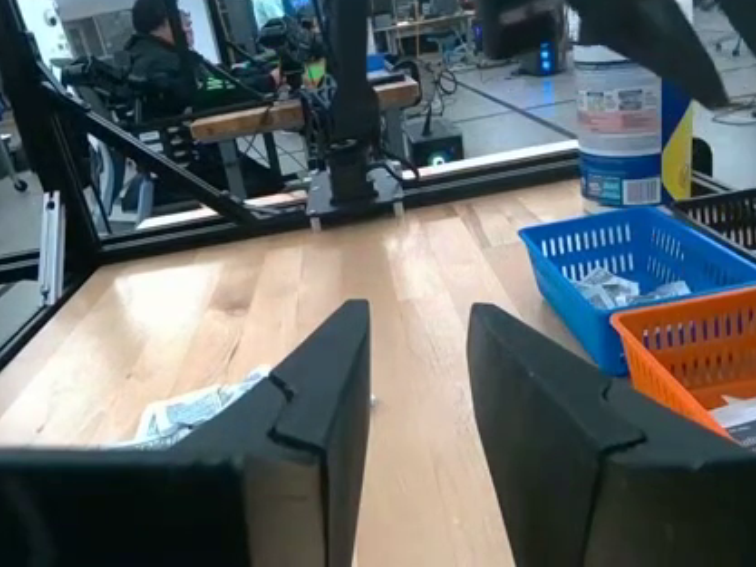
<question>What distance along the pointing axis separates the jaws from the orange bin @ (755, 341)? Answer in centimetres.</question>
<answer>22.3 cm</answer>
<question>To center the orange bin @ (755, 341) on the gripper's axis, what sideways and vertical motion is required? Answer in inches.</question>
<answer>right by 9.1 in, down by 5.1 in</answer>
